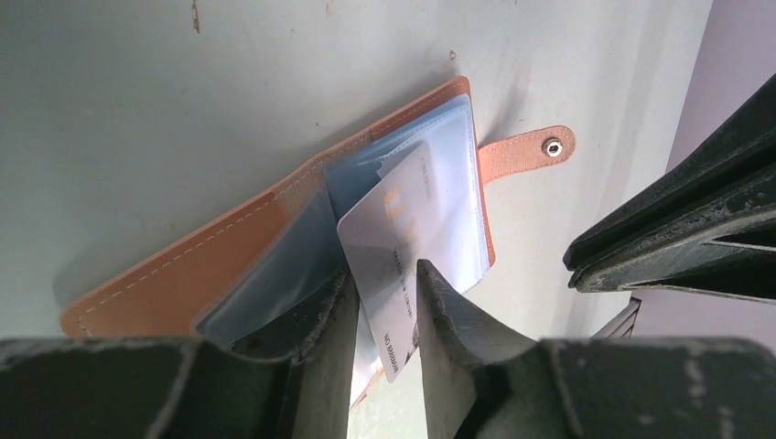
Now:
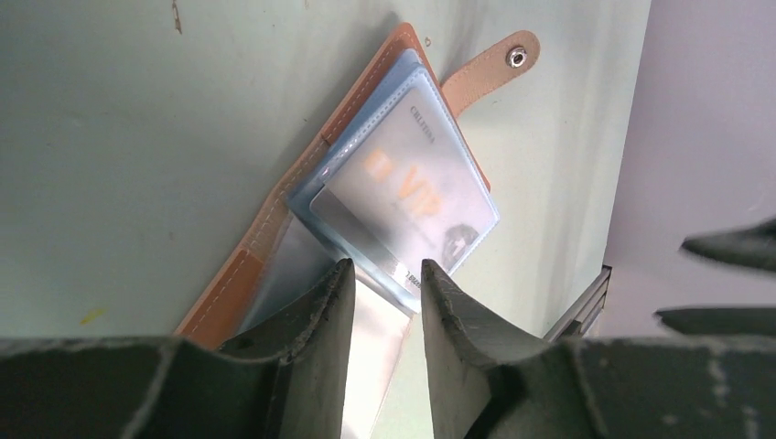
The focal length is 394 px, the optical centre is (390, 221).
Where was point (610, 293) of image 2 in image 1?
[637, 326]
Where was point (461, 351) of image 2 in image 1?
on the gripper
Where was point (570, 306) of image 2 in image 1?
[594, 333]
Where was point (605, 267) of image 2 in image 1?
[634, 299]
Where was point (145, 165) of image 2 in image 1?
[152, 157]
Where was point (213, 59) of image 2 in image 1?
[229, 59]
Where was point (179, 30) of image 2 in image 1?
[197, 30]
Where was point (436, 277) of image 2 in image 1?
on the gripper
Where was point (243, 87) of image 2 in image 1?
[257, 88]
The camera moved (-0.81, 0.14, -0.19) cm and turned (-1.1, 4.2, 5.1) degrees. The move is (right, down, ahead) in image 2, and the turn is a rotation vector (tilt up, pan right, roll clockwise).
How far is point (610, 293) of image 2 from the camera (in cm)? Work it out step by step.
Same point in image 1: (637, 326)
Lens distortion: small
Without the rotation = (637, 326) rotated by (1.1, -4.2, -5.1) degrees = (605, 294)
Disparity in x = 605 − 610 = -5 px, too small to triangulate
Depth by eye ≈ 68.8 cm
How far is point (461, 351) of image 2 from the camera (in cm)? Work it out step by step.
Same point in image 1: it moves with the camera, so can't triangulate
Depth by eye ≈ 6.6 cm
